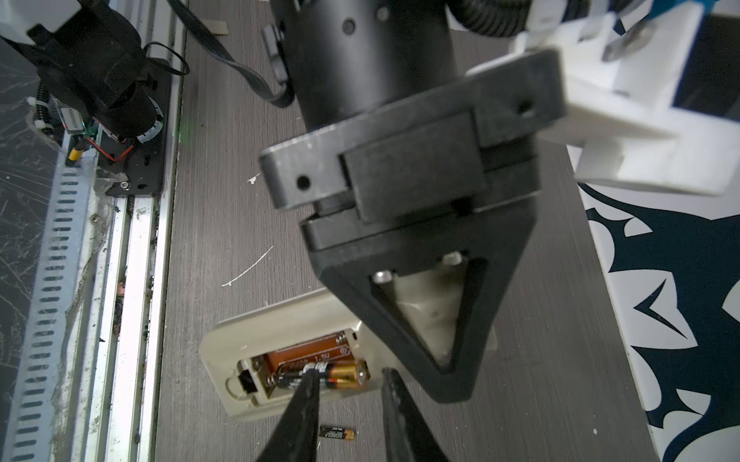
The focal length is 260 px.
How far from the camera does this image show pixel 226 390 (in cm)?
11.9

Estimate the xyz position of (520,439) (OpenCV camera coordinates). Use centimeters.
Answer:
(24.0, 27.4, 37.0)

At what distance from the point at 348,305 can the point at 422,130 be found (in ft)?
0.183

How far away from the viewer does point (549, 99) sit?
0.050 meters

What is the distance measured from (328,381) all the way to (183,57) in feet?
1.646

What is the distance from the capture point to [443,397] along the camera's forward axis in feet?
0.335

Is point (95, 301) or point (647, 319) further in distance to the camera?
point (647, 319)

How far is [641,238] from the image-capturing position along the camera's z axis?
1.472 feet

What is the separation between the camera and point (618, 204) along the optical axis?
1.576 ft

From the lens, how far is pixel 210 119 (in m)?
0.388

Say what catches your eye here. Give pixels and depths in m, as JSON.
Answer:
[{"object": "remote control", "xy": [280, 327], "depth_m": 0.113}]

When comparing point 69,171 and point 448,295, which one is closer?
point 448,295

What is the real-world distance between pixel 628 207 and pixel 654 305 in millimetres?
159

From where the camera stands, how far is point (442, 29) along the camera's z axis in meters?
0.075

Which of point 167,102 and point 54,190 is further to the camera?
point 167,102

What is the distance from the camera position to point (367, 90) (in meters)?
0.070

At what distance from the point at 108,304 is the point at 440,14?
412mm

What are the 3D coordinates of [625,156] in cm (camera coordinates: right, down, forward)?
(8.9, -2.4, 8.5)
